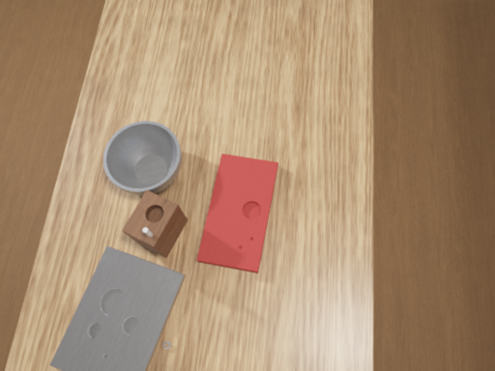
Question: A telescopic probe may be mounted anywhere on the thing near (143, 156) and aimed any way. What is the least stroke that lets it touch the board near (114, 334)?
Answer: 8 centimetres

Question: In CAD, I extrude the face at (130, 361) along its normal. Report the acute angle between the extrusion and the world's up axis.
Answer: 0°

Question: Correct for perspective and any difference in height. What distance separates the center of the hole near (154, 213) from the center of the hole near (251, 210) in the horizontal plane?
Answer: 13 centimetres

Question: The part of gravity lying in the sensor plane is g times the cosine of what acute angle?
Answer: 69°

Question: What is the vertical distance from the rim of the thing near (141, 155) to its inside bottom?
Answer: 5 centimetres

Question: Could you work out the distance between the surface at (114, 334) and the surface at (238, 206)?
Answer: 25 centimetres

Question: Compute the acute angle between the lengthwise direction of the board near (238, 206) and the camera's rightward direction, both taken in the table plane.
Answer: 79°

